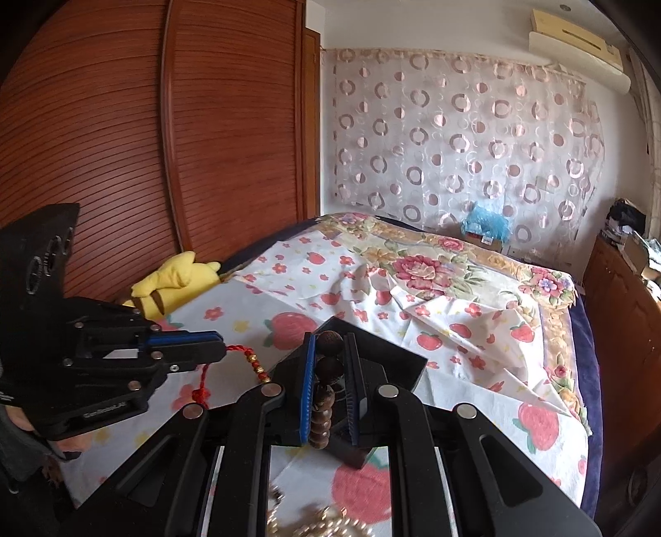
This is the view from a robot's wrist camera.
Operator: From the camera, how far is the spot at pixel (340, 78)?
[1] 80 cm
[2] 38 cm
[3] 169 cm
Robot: 3
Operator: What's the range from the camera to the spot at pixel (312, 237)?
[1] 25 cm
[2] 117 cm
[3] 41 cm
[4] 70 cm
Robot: 2
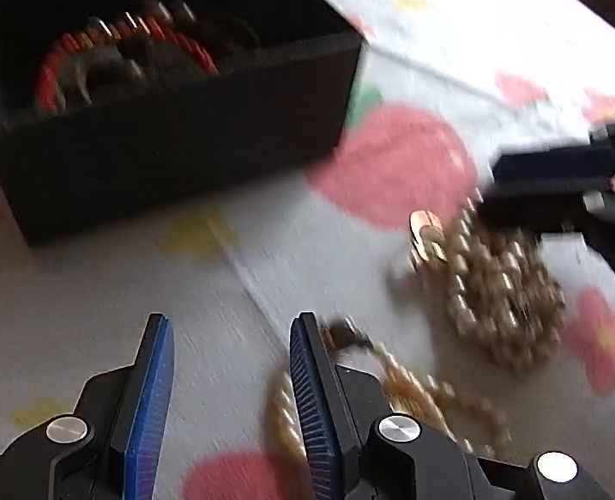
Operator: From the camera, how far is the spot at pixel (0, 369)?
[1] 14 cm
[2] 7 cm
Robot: 1
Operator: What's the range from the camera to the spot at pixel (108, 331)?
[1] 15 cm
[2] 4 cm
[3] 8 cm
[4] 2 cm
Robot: 1
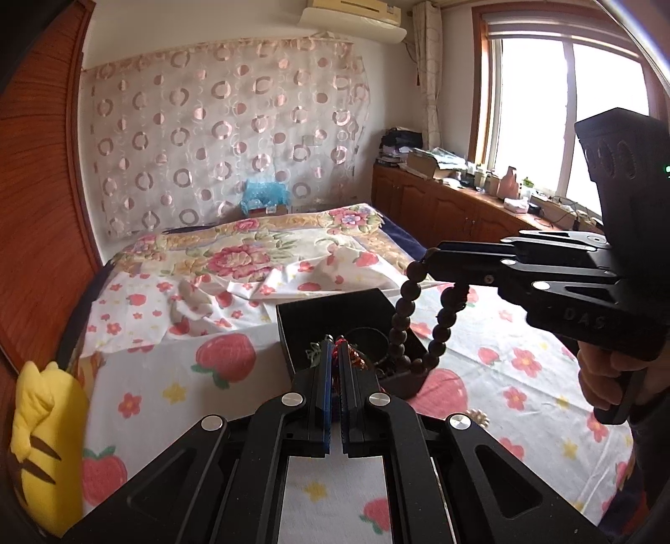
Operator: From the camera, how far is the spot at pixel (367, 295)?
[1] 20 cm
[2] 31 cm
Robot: 2
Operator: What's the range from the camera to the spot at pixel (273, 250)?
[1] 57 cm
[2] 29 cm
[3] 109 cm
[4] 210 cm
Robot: 3
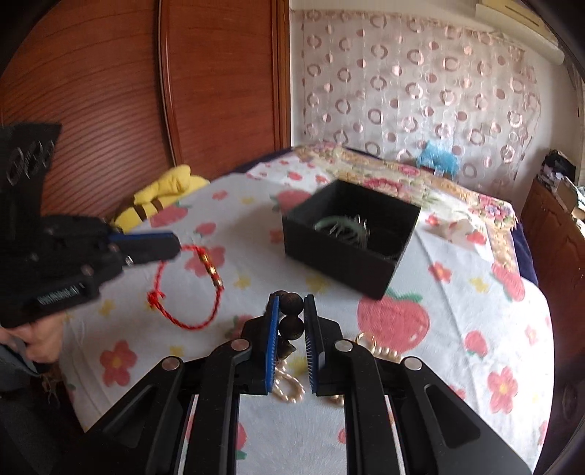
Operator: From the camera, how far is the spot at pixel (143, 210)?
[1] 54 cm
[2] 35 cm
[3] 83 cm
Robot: 1
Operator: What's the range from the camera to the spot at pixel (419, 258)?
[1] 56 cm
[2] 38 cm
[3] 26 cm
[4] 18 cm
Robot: 3
